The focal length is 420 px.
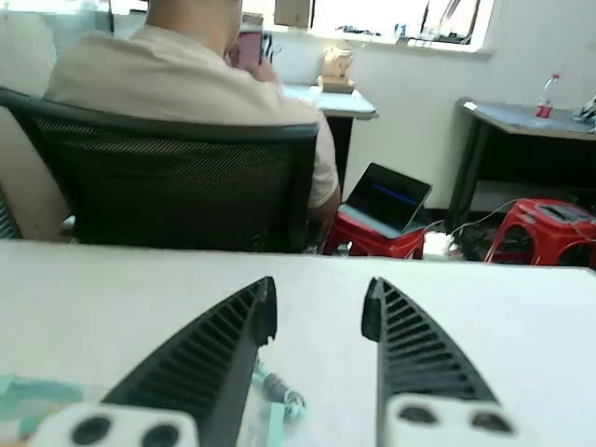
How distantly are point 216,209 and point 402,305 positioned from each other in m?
0.552

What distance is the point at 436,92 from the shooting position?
7.510 feet

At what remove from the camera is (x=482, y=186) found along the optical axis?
2.359 metres

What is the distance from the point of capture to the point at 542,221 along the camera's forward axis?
1.767 meters

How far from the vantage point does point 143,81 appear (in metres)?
0.575

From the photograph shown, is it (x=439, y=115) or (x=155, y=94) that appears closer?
(x=155, y=94)

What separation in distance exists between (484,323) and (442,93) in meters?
2.052

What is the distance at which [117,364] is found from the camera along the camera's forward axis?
372mm

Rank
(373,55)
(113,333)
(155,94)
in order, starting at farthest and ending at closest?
(373,55) > (155,94) > (113,333)

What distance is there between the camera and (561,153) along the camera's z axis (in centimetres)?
225.2

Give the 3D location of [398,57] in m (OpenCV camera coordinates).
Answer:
(0.478, -0.873, 2.207)

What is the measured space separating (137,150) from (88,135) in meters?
0.064

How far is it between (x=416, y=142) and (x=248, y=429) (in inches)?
89.22

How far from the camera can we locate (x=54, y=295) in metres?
0.442

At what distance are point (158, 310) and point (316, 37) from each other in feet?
6.552

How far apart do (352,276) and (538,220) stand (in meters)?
1.550

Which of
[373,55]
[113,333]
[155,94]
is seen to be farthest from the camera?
[373,55]

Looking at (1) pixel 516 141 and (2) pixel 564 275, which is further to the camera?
(1) pixel 516 141

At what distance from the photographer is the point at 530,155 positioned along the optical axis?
224.8 cm

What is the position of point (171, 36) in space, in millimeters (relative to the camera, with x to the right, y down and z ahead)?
(-192, -266, 599)

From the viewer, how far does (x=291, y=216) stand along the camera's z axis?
724 millimetres

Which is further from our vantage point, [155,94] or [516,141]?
[516,141]

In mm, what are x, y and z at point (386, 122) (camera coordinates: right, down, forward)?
(448, -567, 2350)
